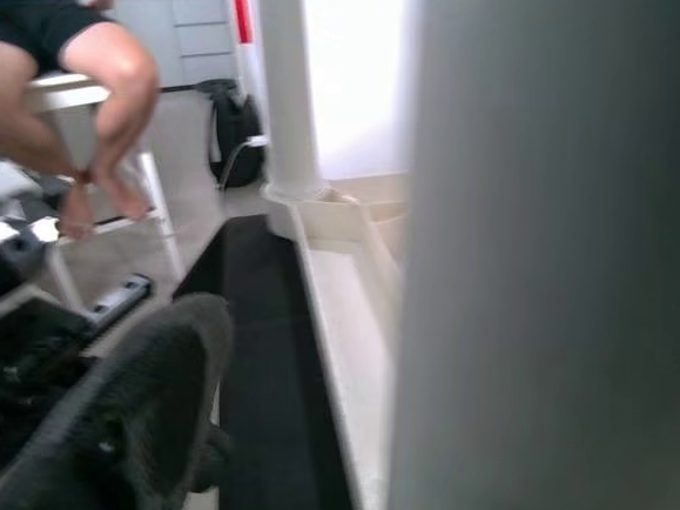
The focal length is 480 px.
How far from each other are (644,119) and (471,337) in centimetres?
4.1

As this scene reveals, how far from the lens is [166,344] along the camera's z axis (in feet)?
0.242

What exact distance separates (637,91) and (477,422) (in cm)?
5.6

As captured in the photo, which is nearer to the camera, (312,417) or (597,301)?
(597,301)

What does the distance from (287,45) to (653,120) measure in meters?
0.366

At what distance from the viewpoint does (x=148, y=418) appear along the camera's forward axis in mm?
67

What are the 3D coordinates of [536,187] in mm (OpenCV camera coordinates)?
(27, -9, 65)

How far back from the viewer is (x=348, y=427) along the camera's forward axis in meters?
0.235

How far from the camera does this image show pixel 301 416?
252mm

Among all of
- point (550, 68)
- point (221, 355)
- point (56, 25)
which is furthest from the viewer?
point (56, 25)

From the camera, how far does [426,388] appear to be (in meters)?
0.088

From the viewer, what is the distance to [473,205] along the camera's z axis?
7.0 centimetres

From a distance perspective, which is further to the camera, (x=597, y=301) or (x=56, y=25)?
(x=56, y=25)

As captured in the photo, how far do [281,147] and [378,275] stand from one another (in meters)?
0.147

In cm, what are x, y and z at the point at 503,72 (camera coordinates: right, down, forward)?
(2.3, -2.6, 6.6)

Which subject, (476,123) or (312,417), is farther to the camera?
(312,417)

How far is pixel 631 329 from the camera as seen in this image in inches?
2.55

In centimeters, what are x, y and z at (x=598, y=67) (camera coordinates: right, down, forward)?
(3.3, -2.4, 6.1)

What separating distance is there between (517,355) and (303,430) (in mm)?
191

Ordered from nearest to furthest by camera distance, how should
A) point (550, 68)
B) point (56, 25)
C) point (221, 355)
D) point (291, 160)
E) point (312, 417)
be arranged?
point (550, 68)
point (221, 355)
point (312, 417)
point (291, 160)
point (56, 25)

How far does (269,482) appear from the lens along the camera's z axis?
0.220 metres

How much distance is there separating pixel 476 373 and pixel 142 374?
0.053m

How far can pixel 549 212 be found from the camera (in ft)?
0.214
